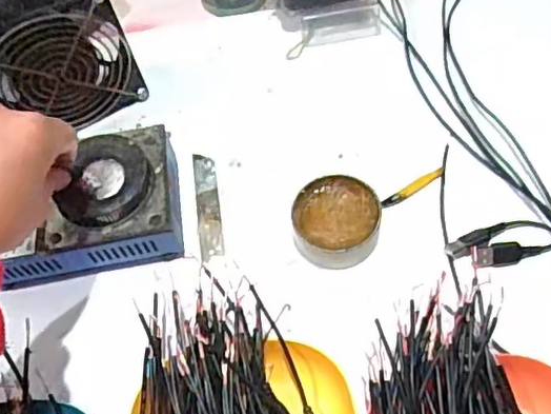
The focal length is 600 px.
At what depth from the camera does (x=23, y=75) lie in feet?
1.521

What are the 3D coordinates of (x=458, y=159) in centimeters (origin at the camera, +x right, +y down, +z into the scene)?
(14.2, -3.7, 46.1)

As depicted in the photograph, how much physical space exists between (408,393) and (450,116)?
236 millimetres

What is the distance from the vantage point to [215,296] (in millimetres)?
377

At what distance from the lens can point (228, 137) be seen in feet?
1.651

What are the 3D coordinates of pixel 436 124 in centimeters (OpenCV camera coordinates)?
(13.0, -6.6, 48.1)

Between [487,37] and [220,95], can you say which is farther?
[487,37]

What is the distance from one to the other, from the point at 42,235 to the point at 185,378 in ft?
0.485

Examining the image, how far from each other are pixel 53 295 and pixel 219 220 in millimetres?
130

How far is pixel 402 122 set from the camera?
0.489 meters

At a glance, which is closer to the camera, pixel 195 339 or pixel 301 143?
pixel 195 339

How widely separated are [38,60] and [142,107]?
93mm

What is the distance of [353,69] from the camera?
521 millimetres

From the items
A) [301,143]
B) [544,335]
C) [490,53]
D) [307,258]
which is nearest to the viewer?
[544,335]

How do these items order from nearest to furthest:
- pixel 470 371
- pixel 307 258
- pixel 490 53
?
pixel 470 371 < pixel 307 258 < pixel 490 53

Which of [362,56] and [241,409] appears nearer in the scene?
[241,409]

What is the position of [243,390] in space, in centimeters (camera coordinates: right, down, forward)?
(-1.9, 11.1, 36.5)

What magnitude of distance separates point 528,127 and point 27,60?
445 millimetres

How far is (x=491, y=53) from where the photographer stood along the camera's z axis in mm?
605

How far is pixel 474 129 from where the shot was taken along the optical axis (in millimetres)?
472

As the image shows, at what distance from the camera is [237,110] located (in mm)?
518

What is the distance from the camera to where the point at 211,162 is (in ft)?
1.610

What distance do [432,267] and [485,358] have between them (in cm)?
9.0
